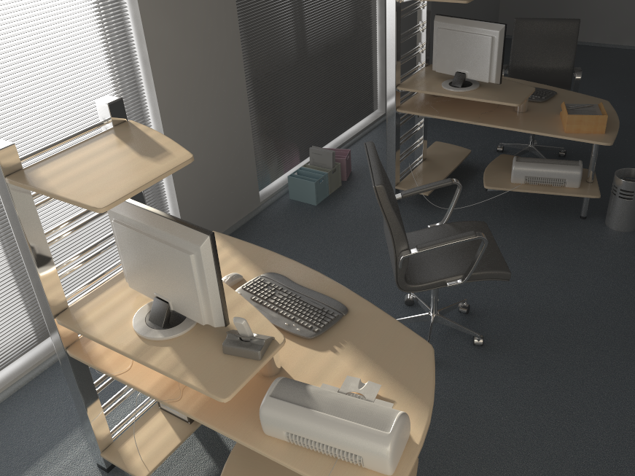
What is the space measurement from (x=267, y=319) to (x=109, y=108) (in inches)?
38.4

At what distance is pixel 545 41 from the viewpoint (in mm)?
5031

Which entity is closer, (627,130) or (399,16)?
(399,16)

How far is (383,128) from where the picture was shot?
19.8 feet

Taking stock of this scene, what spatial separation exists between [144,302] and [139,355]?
30 centimetres

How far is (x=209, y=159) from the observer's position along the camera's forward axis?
13.9ft

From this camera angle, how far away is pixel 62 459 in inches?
116

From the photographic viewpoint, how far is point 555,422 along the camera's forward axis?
2975 millimetres

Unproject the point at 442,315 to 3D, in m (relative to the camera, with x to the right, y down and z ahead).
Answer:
(0.67, 0.42, 3.49)

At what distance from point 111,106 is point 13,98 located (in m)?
0.96

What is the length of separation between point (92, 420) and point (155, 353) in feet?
2.45

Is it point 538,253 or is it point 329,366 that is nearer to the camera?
point 329,366

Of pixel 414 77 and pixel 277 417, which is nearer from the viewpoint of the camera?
pixel 277 417

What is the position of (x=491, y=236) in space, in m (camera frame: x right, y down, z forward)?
(0.90, -0.01, 3.35)

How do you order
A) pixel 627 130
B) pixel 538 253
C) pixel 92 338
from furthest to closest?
pixel 627 130 > pixel 538 253 > pixel 92 338

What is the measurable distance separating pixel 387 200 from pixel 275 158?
2.28 meters

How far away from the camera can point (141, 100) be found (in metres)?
3.71

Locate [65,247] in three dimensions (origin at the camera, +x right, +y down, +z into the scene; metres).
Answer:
(-1.37, 0.05, 3.51)

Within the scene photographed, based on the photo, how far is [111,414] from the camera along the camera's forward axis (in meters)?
3.18

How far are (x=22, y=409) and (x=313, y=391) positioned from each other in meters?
1.96

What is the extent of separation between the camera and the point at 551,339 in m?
3.45

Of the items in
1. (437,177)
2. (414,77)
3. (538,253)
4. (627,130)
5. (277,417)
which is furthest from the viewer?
(627,130)

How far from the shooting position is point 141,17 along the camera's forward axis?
3.49m
